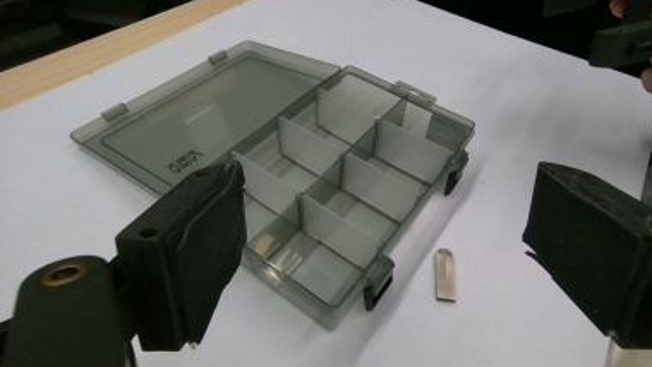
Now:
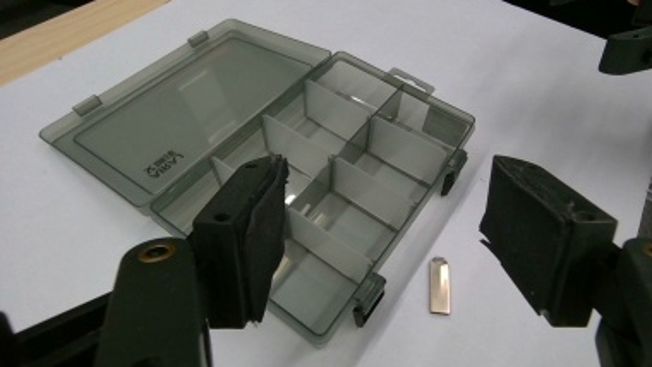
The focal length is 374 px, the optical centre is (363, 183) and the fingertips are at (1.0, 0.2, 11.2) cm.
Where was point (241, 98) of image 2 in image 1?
[256, 107]
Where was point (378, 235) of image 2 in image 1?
[385, 228]
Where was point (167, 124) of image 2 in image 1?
[188, 128]
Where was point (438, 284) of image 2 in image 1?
[444, 274]
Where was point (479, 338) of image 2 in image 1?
[486, 325]
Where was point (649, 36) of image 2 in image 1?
[631, 31]
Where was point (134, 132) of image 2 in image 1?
[157, 135]
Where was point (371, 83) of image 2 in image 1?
[377, 93]
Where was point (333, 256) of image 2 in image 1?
[343, 246]
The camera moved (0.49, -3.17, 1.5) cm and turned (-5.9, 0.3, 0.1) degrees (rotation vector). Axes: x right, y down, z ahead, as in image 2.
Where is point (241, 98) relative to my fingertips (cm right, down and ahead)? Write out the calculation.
Same point in image 1: (256, 107)
Lens distortion: small
With the camera's turn undone = (256, 107) rotated by (5.9, -0.3, -0.1) degrees = (251, 66)
Shift in y = 66 − 98 = -32 px
Pixels from centre = 66 − 183 = -117 px
Depth = (focal length × move down − pixels from centre × move ahead) / shift = (374 × (-3.17) − (-117) × 1.5) / (-32) = (-1185.58 − (-175.5)) / (-32) = -1010.08 / (-32) = 31.6 cm
Right of the camera = (x − centre x) × depth / focal length = (241 − 363) × 31.6 / 374 = -10.3 cm
Down from the camera = (y − centre y) × depth / focal length = (98 − 183) × 31.6 / 374 = -7.2 cm
From the fingertips = (right, down, depth) − fingertips = (-10.3, -7.2, 31.6) − (1.0, 0.2, 11.2) = (-11.3, -7.4, 20.4) cm
Between the fingers? no
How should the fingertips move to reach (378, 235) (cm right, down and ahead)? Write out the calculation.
Same point in image 1: (385, 228)
Lens distortion: small
With the camera's turn undone = (385, 228) rotated by (5.9, -0.3, -0.1) degrees = (383, 189)
Shift in y = 189 − 235 = -46 px
Pixels from centre = 189 − 183 = 6 px
Depth = (focal length × move down − pixels from centre × move ahead) / shift = (374 × (-3.17) − 6 × 1.5) / (-46) = (-1185.58 − 9) / (-46) = -1194.58 / (-46) = 26.0 cm
Right of the camera = (x − centre x) × depth / focal length = (378 − 363) × 26.0 / 374 = 1.0 cm
Down from the camera = (y − centre y) × depth / focal length = (235 − 183) × 26.0 / 374 = 3.6 cm
From the fingertips = (right, down, depth) − fingertips = (1.0, 3.6, 26.0) − (1.0, 0.2, 11.2) = (0.0, 3.4, 14.8) cm
Between the fingers? no
